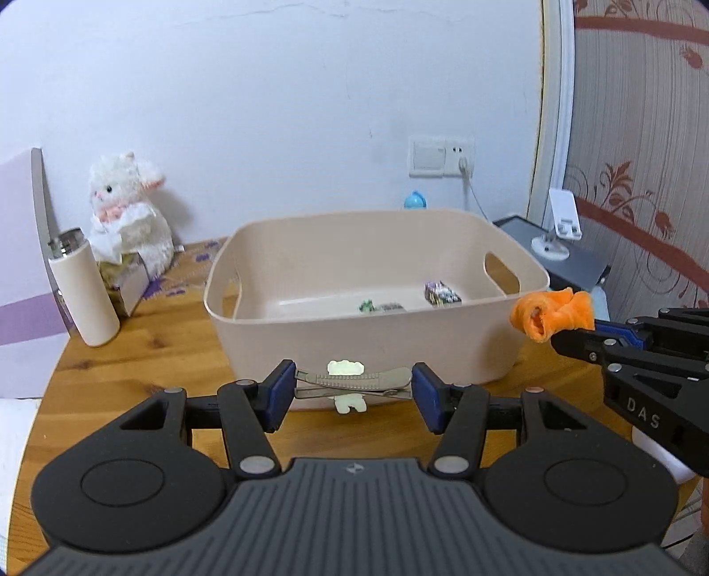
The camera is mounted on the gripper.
1. Find the distance between the cream bottle at (84, 297) and the camera.
roughly 31.8 cm
2. Find the distance between the beige bin at (377, 350) and the camera.
roughly 24.5 cm
3. Find the distance between the scrunchie at (552, 312) and the camera.
roughly 16.6 cm
4. Find the distance between the wooden table at (146, 359) and the camera.
roughly 34.1 cm
5. Find the distance between point (190, 62) and the camera.
roughly 43.7 cm
